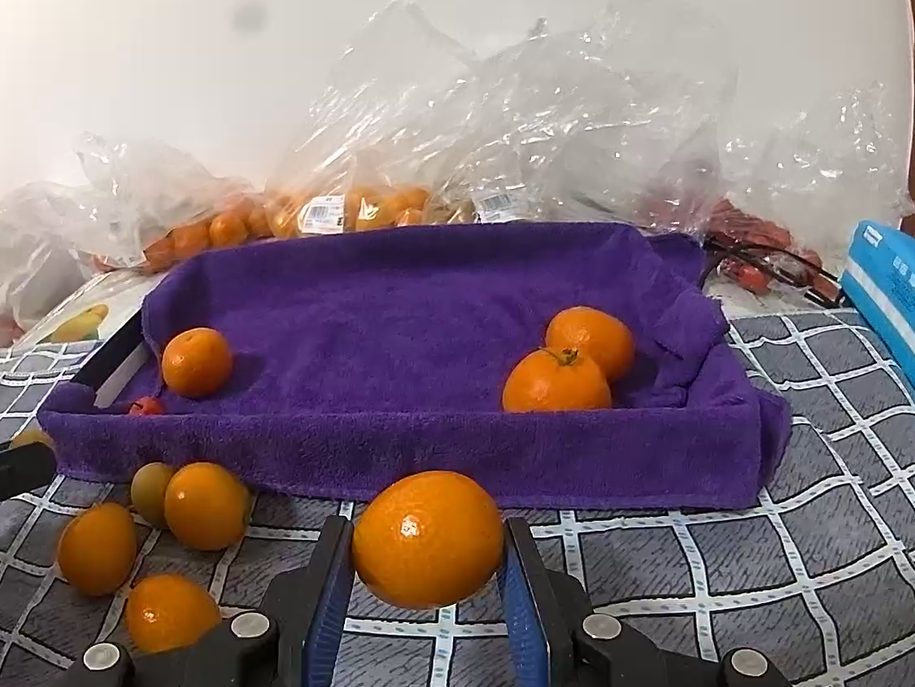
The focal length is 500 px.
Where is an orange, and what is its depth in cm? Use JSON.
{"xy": [427, 541], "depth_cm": 10.2}
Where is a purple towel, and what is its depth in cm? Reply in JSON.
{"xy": [377, 347], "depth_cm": 27.2}
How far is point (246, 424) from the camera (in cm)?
18.1
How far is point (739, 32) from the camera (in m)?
0.310
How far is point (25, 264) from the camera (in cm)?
48.2
